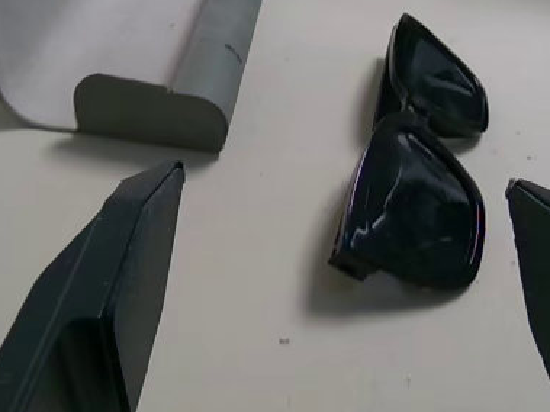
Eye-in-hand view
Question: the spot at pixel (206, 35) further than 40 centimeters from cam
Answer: no

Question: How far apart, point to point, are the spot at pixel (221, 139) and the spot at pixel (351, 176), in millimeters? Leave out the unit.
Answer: 54

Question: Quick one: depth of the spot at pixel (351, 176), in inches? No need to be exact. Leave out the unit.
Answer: 9

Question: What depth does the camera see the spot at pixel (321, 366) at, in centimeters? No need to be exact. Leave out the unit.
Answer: 18

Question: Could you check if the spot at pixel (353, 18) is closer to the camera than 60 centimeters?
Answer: yes

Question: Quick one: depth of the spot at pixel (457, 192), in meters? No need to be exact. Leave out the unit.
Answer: 0.21

